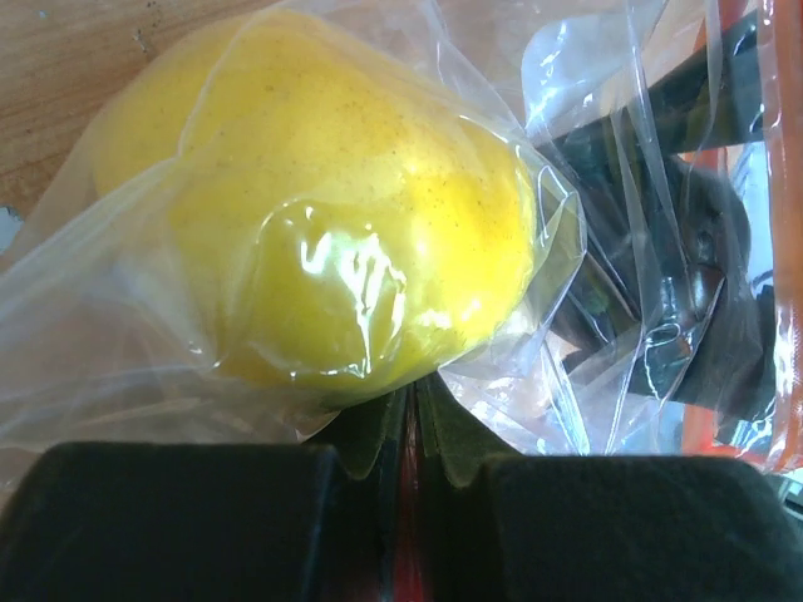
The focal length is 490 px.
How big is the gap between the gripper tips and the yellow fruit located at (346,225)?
Looks like 2.9 in.
